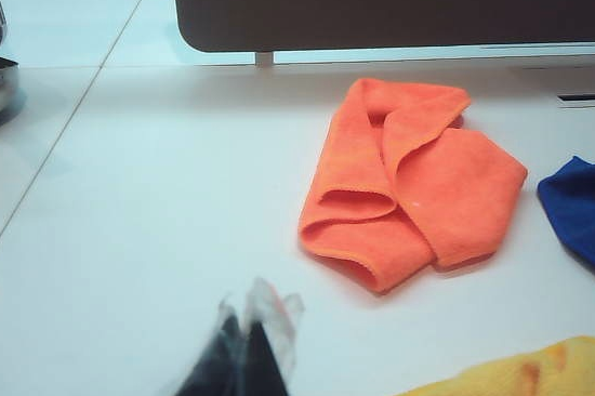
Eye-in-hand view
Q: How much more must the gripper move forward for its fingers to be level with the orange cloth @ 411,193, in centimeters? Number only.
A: 23.6
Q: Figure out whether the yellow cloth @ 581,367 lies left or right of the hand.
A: right
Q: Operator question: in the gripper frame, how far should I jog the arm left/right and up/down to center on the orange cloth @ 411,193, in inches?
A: right: 3.8 / down: 5.2
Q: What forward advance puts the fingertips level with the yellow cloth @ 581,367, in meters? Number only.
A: 0.078
